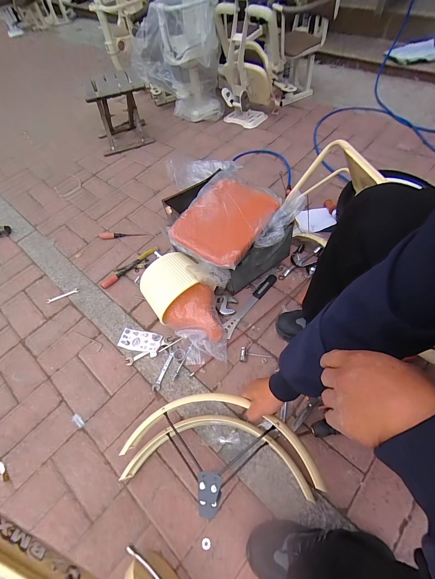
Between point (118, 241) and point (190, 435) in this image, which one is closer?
point (190, 435)

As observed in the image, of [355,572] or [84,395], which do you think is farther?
[84,395]

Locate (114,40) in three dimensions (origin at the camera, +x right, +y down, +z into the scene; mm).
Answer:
(-550, -1326, 1467)

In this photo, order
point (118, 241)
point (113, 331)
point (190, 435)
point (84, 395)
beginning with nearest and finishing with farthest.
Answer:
point (190, 435) → point (84, 395) → point (113, 331) → point (118, 241)

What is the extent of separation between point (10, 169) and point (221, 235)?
1.33m

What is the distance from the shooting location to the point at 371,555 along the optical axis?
0.43m

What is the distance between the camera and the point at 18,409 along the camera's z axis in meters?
0.79

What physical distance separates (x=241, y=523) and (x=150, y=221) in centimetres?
104.2

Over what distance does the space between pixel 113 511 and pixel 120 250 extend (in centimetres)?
83.6

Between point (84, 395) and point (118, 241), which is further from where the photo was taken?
point (118, 241)

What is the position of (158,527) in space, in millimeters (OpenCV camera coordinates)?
(-134, 541, 626)

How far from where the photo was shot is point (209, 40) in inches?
51.79

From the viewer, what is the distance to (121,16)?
127.4 cm

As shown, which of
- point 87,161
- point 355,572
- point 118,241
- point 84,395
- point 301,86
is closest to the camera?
point 355,572

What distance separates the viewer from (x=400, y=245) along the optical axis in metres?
0.35

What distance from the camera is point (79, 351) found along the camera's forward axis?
2.883 feet

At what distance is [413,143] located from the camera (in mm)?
1229

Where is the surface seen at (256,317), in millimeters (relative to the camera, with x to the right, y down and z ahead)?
(124, 90, 887)

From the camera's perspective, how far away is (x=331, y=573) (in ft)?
1.33

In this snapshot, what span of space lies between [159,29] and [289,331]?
139.1 centimetres

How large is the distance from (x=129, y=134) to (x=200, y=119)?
39.9cm

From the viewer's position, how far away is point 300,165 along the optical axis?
126.8 centimetres

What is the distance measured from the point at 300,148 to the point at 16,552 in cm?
157.9
